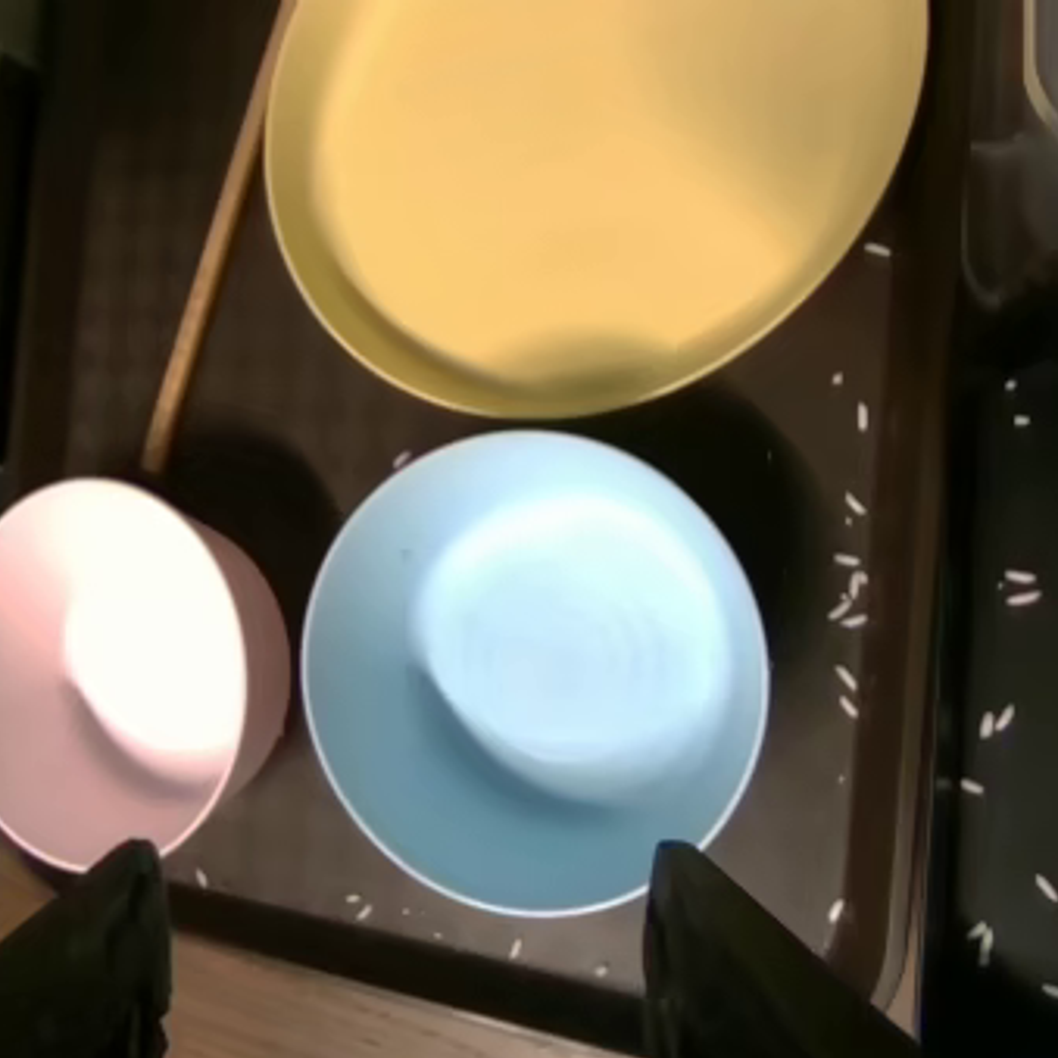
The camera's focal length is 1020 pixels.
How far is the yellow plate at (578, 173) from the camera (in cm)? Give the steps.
True size ~ 17.1 cm
Edge pixels: (273, 209), (872, 209)
Apparent size = 872 - 273 = 599 px
Depth = focal length * true size / apparent size = 1020 * 17.1 / 599 = 29.1 cm
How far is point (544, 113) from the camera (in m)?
0.30
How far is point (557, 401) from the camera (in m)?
0.29
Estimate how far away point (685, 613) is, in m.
0.27
